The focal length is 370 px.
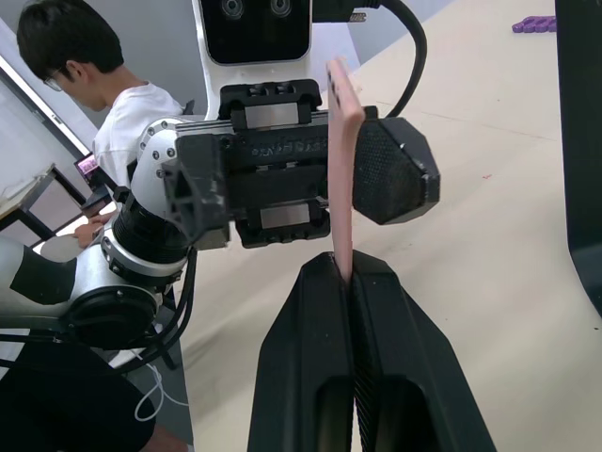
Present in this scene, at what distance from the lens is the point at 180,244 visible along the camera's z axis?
0.912ft

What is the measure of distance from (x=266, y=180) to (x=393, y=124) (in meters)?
0.06

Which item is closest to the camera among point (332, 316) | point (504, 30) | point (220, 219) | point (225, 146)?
point (332, 316)

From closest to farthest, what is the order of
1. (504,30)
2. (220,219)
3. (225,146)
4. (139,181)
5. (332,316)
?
1. (332,316)
2. (220,219)
3. (225,146)
4. (139,181)
5. (504,30)

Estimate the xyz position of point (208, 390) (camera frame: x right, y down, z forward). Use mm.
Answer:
(-78, 137, 306)

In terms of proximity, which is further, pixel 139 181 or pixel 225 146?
pixel 139 181

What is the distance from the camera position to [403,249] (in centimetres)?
32.1

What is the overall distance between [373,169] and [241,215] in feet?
0.22

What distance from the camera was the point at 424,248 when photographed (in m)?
0.31

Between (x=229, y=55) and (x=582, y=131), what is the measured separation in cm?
16.7

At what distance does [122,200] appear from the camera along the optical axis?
0.872 feet

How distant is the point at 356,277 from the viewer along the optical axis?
76mm

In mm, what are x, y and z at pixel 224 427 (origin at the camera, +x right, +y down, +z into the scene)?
(-58, 151, 273)

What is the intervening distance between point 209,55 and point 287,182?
0.06 metres

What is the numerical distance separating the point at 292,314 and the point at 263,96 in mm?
100

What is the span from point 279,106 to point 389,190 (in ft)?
0.24

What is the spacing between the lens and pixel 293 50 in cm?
15.6

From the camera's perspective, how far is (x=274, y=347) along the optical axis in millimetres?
66

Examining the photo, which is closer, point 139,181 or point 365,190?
point 365,190

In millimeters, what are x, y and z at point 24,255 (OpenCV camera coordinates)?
(-197, 22, 259)

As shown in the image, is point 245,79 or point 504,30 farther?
point 504,30

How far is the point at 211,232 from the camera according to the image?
0.09 meters

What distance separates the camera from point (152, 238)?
265 millimetres
